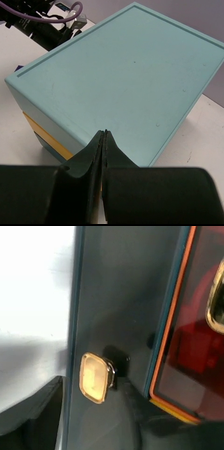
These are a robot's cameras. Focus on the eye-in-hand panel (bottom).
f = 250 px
Operator: Work out how far left or right the gold handle at (x=97, y=377) is from the claw. In millimetres, please. A rough figure will do. Number only. Positive means right.
Robot: 3
Operator: What lateral offset separates the red-tinted drawer at (x=219, y=358) from the gripper's fingertips? In millimetres, please. A rough figure will do. Number only. Use signs: + is right.
Robot: 71
